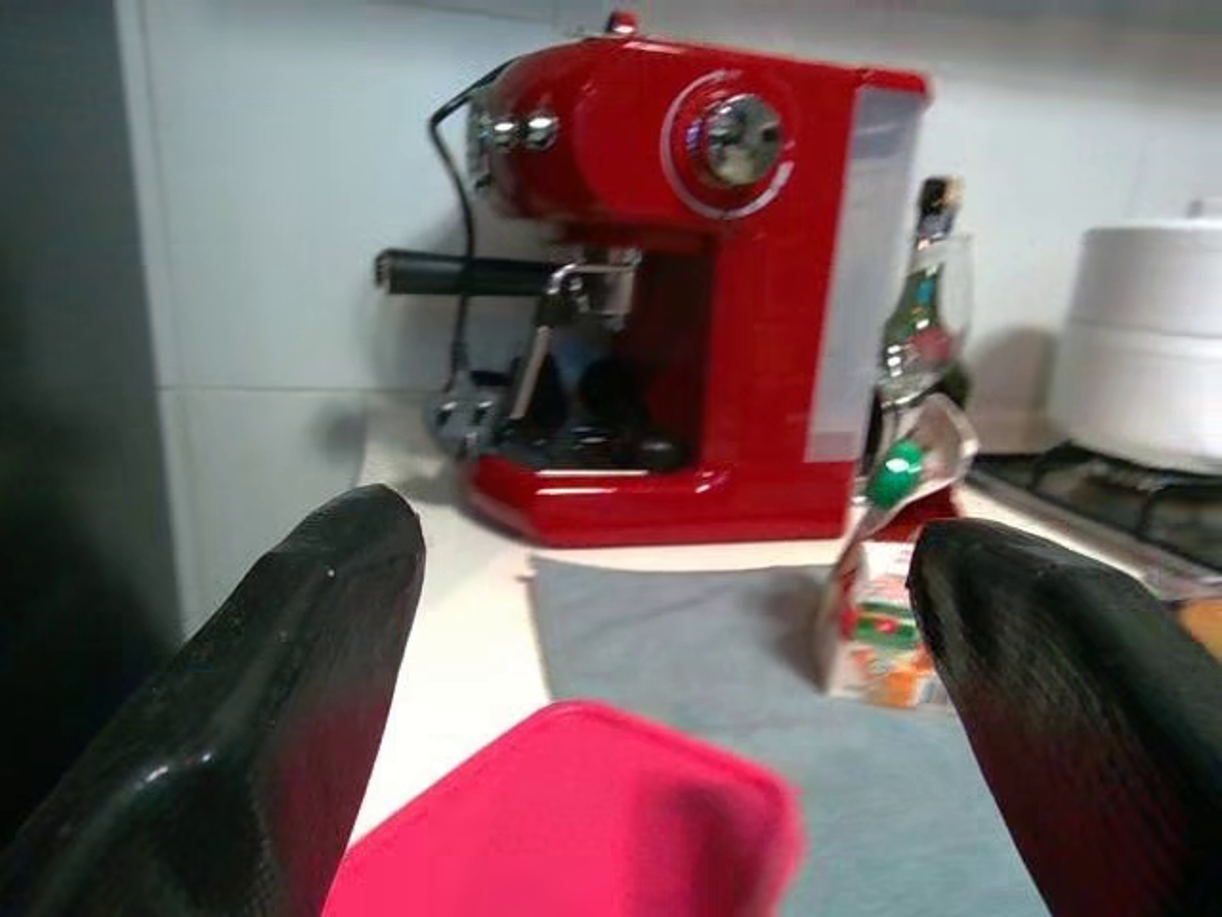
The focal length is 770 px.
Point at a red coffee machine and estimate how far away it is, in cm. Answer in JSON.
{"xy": [718, 190], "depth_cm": 41.7}
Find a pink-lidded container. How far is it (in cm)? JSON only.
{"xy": [596, 812], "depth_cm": 15.8}
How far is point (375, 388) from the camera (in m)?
0.622
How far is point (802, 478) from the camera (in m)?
0.483
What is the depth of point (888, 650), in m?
0.299
